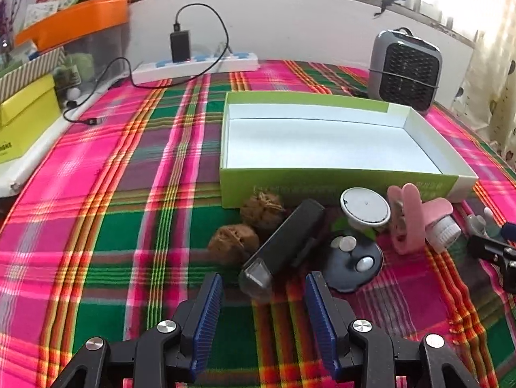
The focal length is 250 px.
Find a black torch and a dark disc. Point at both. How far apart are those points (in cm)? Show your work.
Black torch: pixel (284, 247), depth ≈ 12.9 cm
Dark disc: pixel (357, 264), depth ≈ 12.7 cm
Difference in the image plane ≈ 4.1 cm
Depth difference = 12.9 − 12.7 = 0.2 cm
Distance = √(difference in the image plane² + depth difference²) = √(4.1² + 0.2²) = 4.1 cm
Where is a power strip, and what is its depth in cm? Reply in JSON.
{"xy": [195, 67], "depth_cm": 40.5}
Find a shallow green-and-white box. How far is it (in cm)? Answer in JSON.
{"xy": [284, 182], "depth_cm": 17.5}
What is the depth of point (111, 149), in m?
0.235
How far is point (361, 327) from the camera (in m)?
0.074
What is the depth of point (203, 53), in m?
0.533
